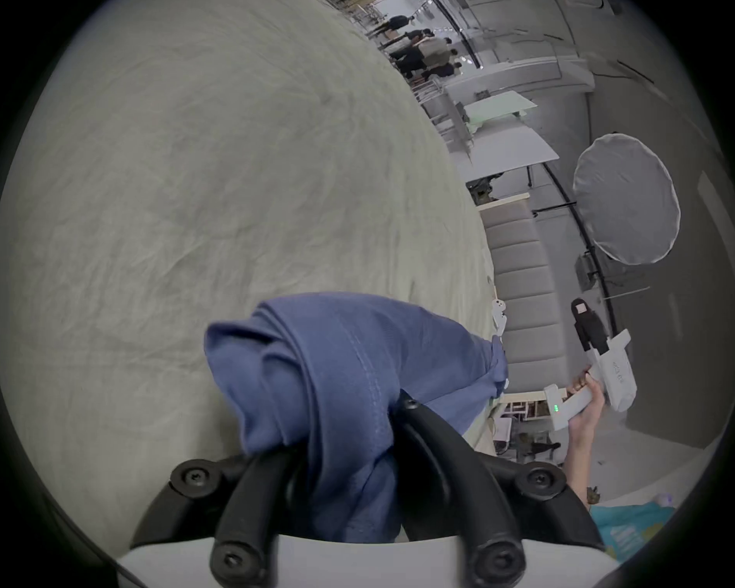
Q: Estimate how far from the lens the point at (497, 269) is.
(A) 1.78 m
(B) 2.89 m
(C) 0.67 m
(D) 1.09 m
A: D
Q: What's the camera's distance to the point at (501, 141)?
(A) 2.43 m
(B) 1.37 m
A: A
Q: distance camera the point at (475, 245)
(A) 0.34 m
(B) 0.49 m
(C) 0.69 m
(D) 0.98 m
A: C
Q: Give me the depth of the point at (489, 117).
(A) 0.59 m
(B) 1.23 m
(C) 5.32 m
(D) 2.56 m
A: D
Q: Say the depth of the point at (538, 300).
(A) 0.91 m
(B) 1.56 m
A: A
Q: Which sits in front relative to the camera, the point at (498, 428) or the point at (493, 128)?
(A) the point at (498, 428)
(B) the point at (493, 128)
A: A
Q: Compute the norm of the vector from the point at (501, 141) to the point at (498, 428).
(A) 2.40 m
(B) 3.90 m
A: B
